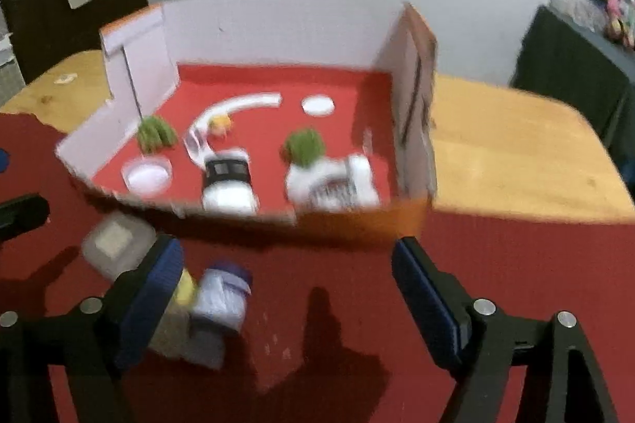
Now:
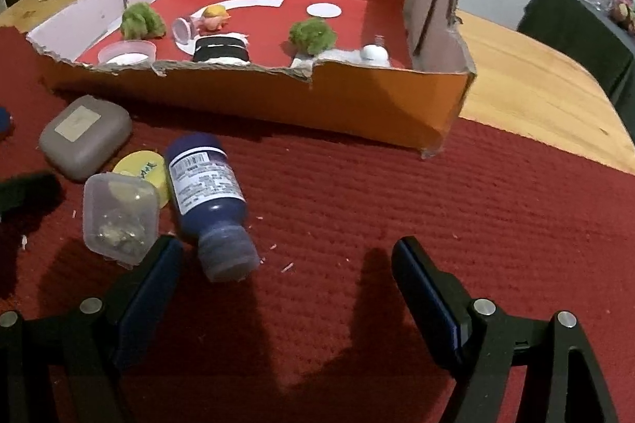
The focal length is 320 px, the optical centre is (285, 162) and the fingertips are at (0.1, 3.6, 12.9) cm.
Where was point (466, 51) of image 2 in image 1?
[435, 168]
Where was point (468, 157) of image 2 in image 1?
[445, 248]
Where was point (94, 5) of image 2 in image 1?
[110, 116]
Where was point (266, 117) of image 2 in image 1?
[269, 230]
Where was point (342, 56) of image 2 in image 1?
[330, 170]
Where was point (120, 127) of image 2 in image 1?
[148, 242]
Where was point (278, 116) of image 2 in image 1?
[279, 230]
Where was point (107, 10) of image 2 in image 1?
[122, 116]
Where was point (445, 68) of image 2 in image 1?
[416, 183]
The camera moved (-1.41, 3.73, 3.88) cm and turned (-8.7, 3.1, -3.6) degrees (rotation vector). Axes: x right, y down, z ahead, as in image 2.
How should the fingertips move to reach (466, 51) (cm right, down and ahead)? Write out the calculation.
In image 1: (435, 168)
Lens distortion: too large to triangulate
Depth ≈ 13.6 cm
Right of the camera ≈ 9.2 cm
Down from the camera ≈ -5.7 cm
From the fingertips = (right, down, depth) − fingertips = (9.2, -5.7, 13.6) − (0.1, 3.6, 12.9) = (9.1, -9.3, 0.7) cm
Would the fingertips close on that exact spot? no
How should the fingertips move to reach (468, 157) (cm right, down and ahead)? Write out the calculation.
In image 1: (445, 248)
Lens distortion: too large to triangulate
Depth ≈ 16.2 cm
Right of the camera ≈ 10.5 cm
Down from the camera ≈ -0.3 cm
From the fingertips = (right, down, depth) − fingertips = (10.5, -0.3, 16.2) − (0.1, 3.6, 12.9) = (10.4, -3.9, 3.3) cm
Would the fingertips close on that exact spot? no
